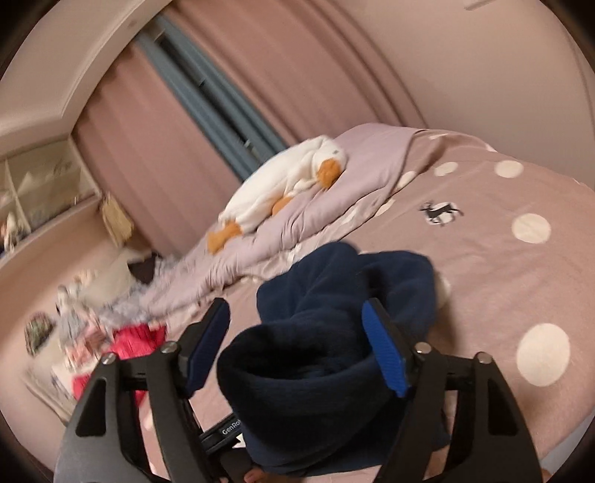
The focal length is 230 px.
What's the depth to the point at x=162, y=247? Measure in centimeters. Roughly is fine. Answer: About 165cm.
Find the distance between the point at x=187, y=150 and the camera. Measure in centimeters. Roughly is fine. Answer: Roughly 131cm.
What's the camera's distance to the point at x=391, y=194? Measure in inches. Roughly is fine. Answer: About 21in.
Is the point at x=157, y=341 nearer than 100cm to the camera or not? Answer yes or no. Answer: Yes.
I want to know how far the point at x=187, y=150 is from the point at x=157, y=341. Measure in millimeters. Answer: ~1189mm
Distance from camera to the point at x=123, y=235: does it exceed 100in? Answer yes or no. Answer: No.
